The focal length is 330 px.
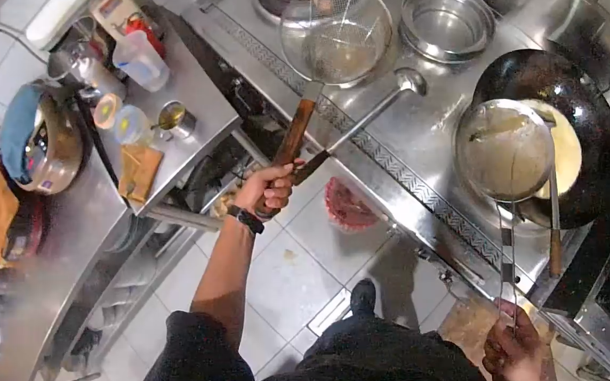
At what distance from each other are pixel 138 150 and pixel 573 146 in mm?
1179

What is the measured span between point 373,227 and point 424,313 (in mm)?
487

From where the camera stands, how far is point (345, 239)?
4.553ft

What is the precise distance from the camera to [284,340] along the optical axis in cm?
144.6

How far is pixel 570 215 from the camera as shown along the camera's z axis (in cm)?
67.2

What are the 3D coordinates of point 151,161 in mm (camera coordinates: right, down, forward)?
(-418, -70, 812)

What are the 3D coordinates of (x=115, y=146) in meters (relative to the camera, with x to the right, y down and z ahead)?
(-0.531, -0.112, 0.792)

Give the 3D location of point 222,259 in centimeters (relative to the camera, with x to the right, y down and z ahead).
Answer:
(-13.5, 10.8, 50.7)

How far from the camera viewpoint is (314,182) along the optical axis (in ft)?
4.807

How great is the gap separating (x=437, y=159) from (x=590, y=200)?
18.97 inches

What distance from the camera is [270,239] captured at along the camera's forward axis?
154.5 centimetres

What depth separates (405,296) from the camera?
1.389 metres

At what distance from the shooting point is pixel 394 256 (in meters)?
1.380

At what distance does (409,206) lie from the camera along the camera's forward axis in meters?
0.772

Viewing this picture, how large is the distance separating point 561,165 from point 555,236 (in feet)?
0.835

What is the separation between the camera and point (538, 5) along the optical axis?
2.636 feet

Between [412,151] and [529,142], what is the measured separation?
389 millimetres
